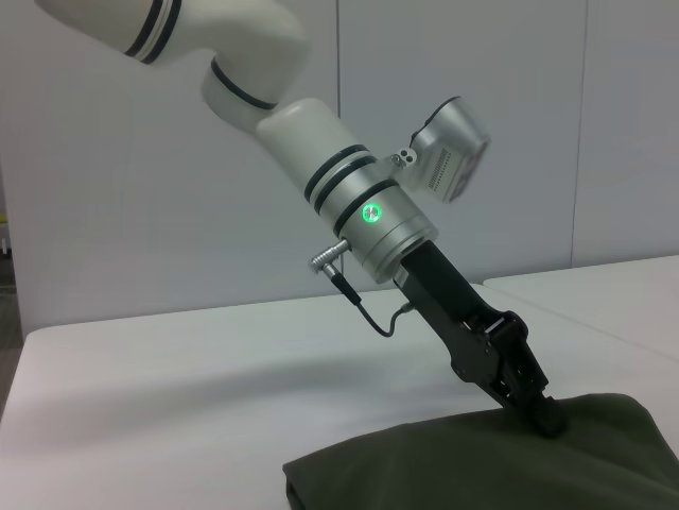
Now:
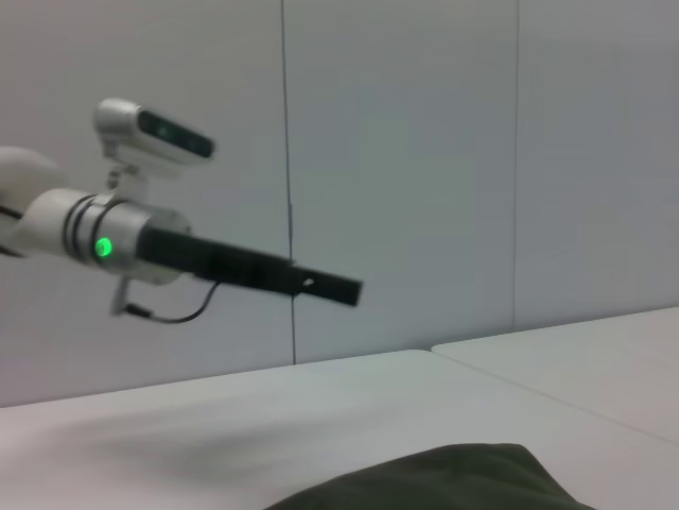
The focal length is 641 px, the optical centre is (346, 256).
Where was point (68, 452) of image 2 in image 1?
[122, 369]
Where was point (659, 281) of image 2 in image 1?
out of view
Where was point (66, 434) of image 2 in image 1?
[120, 352]
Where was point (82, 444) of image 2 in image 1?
[136, 362]
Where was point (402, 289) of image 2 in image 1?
[455, 221]
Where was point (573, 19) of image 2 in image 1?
out of view
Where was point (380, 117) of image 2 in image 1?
[438, 36]
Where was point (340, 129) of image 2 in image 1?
[395, 49]
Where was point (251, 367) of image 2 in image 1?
[300, 294]
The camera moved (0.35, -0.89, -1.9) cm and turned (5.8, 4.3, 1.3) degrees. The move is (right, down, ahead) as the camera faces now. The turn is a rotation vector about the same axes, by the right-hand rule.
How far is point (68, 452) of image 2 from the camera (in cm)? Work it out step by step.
Match in image 1: (122, 369)
Lens distortion: small
With the camera's turn undone = (122, 369) rotated by (-5.8, -4.3, -1.3) degrees = (64, 448)
Parallax in x = 64 − 68 = -4 px, too small to triangulate
Estimated depth ≈ 60.6 cm
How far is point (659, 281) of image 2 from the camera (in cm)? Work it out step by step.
Match in image 1: out of view, so can't triangulate
Estimated depth ≈ 121.1 cm
